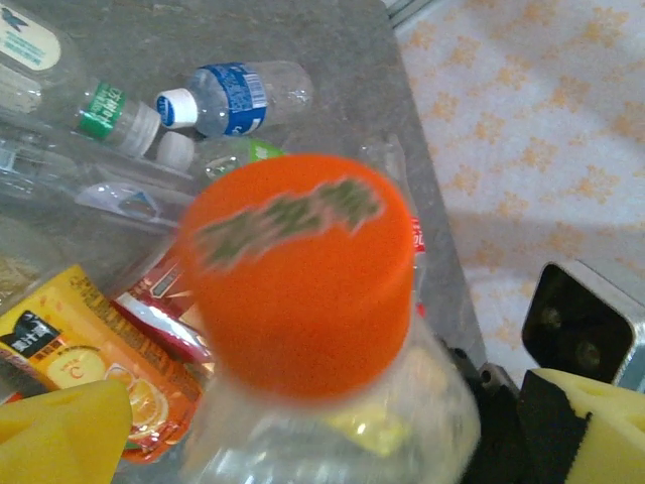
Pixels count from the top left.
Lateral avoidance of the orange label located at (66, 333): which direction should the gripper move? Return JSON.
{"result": "right"}

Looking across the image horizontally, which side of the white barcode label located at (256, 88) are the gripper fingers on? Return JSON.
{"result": "right"}

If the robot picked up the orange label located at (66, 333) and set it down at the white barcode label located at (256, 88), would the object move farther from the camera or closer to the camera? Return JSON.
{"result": "farther"}

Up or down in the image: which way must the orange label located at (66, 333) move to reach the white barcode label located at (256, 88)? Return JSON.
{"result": "up"}

